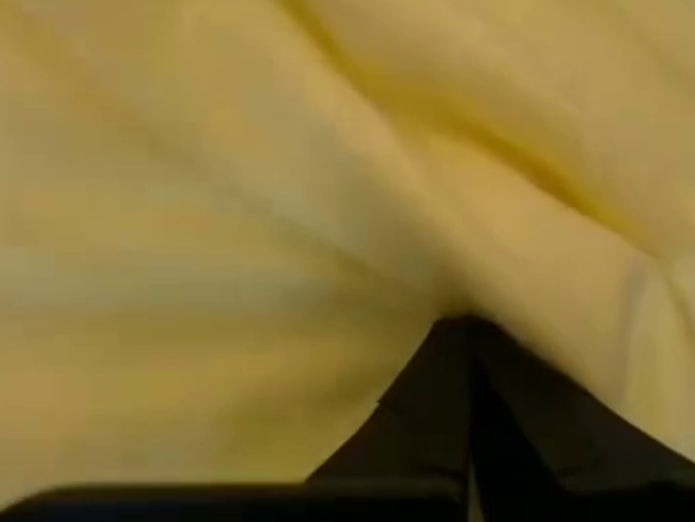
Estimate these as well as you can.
- the yellow-green cloth at [164, 157] z distance from camera: 4.3 inches
- estimated depth of the point at [645, 206]: 4.9 inches
- deeper object, the point at [641, 96] vs the point at [10, 88]: the point at [641, 96]
- depth reading for the point at [246, 128]: 4.2 inches
- the yellow-green cloth at [164, 157] to the point at [10, 88] straight line: 1.0 inches
